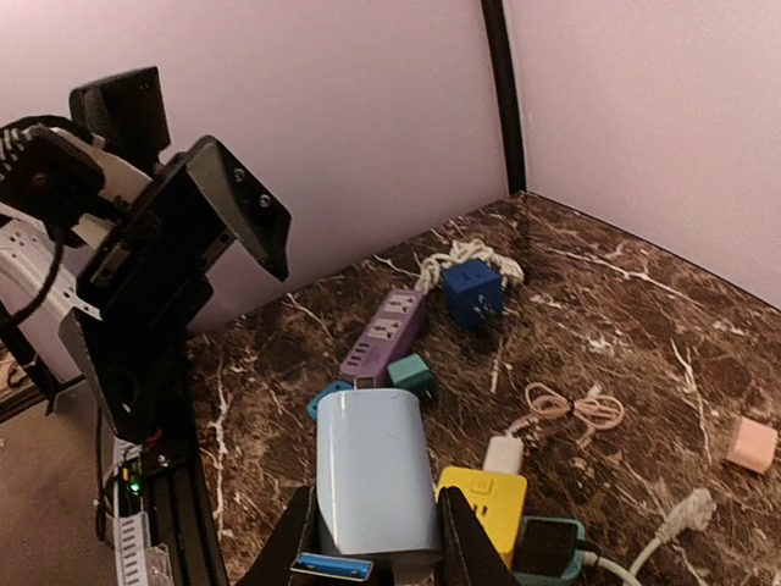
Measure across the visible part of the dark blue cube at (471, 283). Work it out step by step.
True size ≈ 7.7 cm
Opposite edges: (465, 263), (483, 321)
Size in the image = √((483 − 465)² + (321 − 263)²) = 61 px
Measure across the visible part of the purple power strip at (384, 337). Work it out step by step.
True size ≈ 5.6 cm
Opposite edges: (367, 326), (405, 350)
Size in the image = √((405 − 367)² + (350 − 326)²) = 45 px
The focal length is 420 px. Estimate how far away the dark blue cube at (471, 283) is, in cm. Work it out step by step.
Depth = focal length × true size / size in the image = 420 × 7.7 / 61 = 53.0 cm
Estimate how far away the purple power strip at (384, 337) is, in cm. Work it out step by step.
Depth = focal length × true size / size in the image = 420 × 5.6 / 45 = 52.3 cm
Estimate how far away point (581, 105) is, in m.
0.609
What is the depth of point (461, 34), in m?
0.667
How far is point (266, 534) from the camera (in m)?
0.341
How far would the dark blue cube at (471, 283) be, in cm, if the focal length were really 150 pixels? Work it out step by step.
Depth = focal length × true size / size in the image = 150 × 7.7 / 61 = 18.9 cm
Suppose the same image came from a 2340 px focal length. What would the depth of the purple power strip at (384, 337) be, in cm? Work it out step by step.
Depth = focal length × true size / size in the image = 2340 × 5.6 / 45 = 291.2 cm
